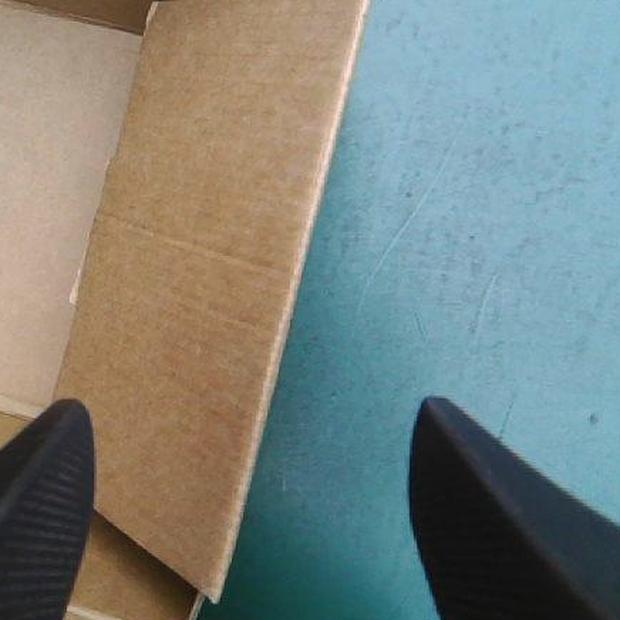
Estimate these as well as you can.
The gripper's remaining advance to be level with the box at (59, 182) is 204 mm.
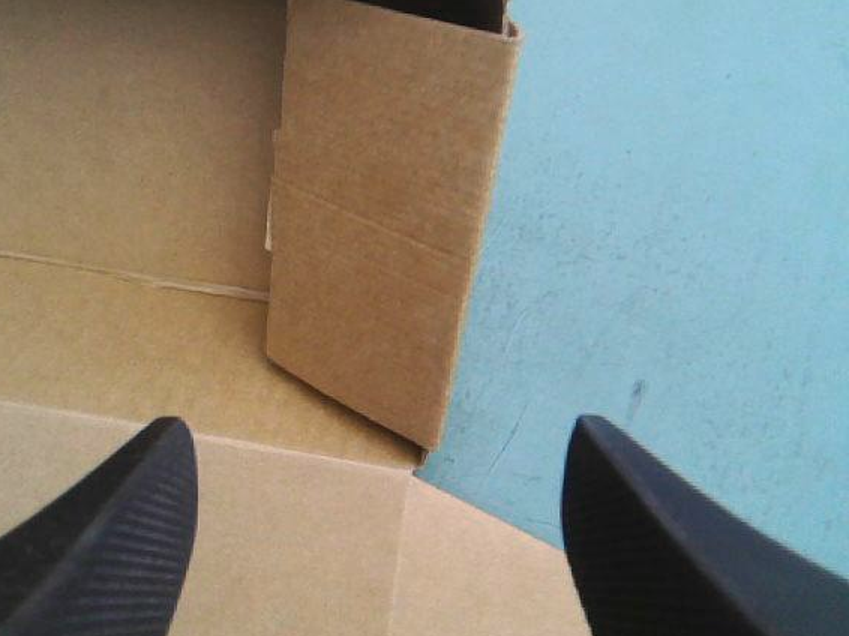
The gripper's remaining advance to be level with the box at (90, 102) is 283 mm.
